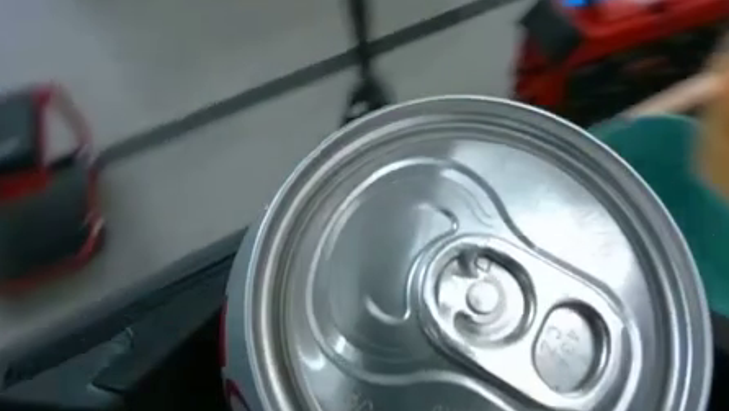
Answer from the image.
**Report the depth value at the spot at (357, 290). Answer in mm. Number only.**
75

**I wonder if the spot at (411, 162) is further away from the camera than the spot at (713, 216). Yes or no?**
no

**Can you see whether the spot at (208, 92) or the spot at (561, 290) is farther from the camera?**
spot at (208, 92)

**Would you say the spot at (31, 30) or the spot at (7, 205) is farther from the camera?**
spot at (31, 30)

